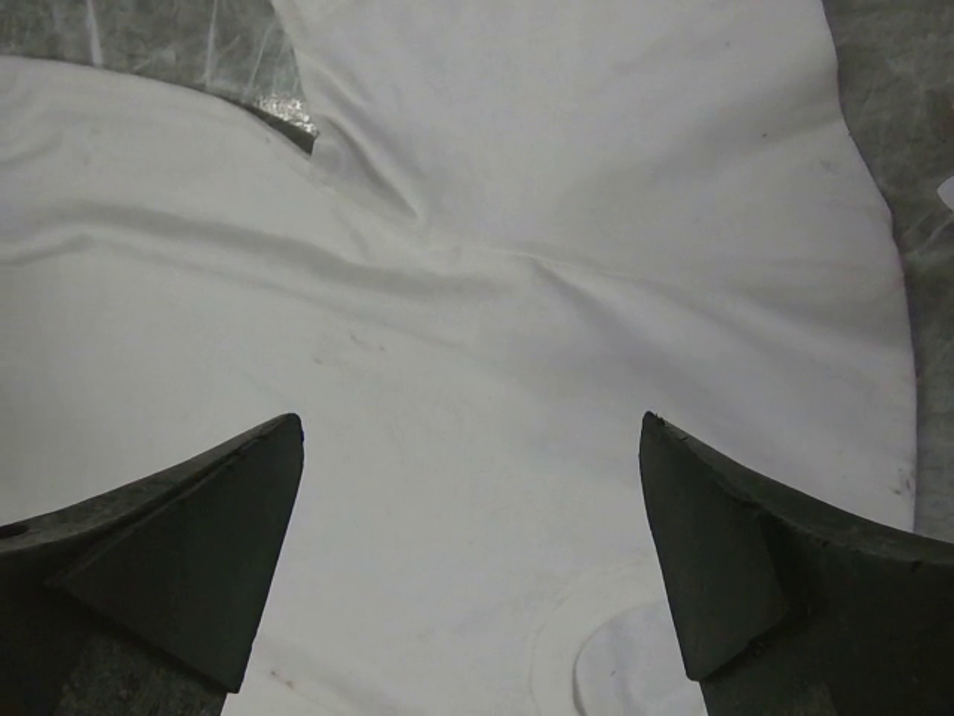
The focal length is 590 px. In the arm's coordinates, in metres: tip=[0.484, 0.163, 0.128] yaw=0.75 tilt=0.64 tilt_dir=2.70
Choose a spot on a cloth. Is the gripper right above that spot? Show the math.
Cloth: pixel (571, 217)
Spot straight below the gripper: (546, 328)
Offset right in the picture ≈ 0.010 m
Offset up in the picture ≈ 0.047 m
Picture right, in the arm's axes = (cos(yaw), sin(yaw)) = (cos(0.75), sin(0.75)) = (0.732, 0.682)
Picture up, in the arm's axes = (-sin(yaw), cos(yaw)) = (-0.682, 0.732)
Move = offset right * picture right + offset up * picture up = 0.010 * (0.732, 0.682) + 0.047 * (-0.682, 0.732) = (-0.025, 0.041) m
Target = tip + move = (0.484, 0.163) + (-0.025, 0.041) = (0.459, 0.204) m
Length of the move = sqrt((-0.025)^2 + 0.041^2) = 0.048 m
Lined up (within 0.02 m)? 0.048 >= 0.02, so no
